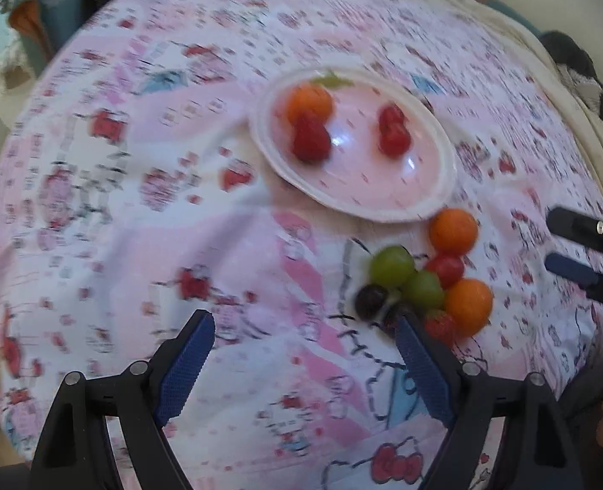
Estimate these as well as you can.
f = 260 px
Measured from the camera, the spot at pixel <470, 359> is 15.3 cm away.
Of the two, the spot at pixel <233, 351> and the spot at pixel <285, 65>, the one nearest the camera is the spot at pixel <233, 351>.
The spot at pixel <380, 435> sits 12.1 cm from the camera.
